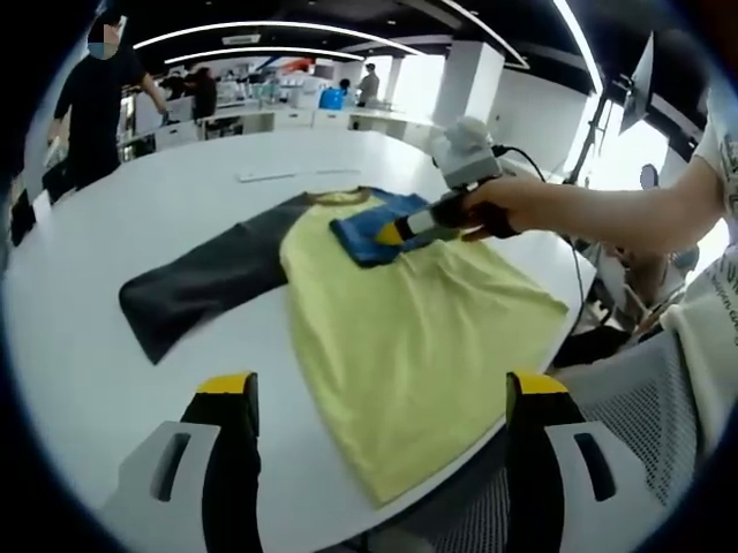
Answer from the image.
Input: Can you tell me whether pixel [473, 348] or pixel [180, 371] is closer to the camera?
Output: I'd say pixel [180, 371].
Input: Give the depth of pixel [558, 154] relative to the camera. Measure in metres.
Output: Approximately 3.03 m.
Input: Please tell me the depth of pixel [479, 419] as seen from the camera. Measure in metres.
Output: Roughly 0.17 m.
Input: In this picture, how far from the camera is pixel [293, 123] (metres)?
Output: Close to 1.93 m.
Input: Tell me how far it is between pixel [293, 123] and pixel [479, 419]. Measure in metres.
Output: It comes to 2.53 m.
